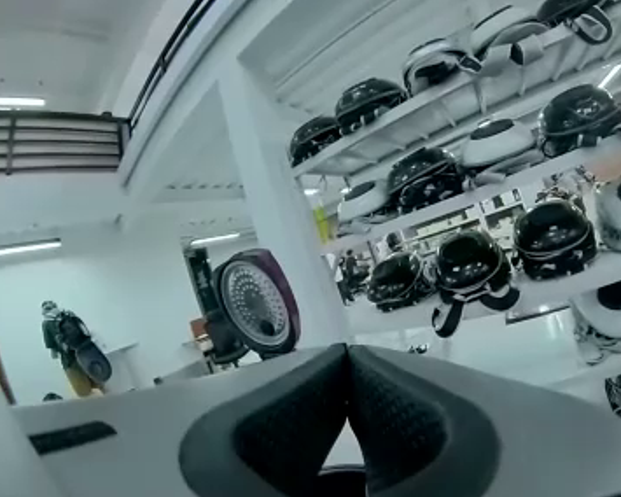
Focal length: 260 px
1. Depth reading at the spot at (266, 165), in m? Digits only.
1.32
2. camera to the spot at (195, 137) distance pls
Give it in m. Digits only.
2.12
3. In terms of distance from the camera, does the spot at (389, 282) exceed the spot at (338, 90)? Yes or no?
No
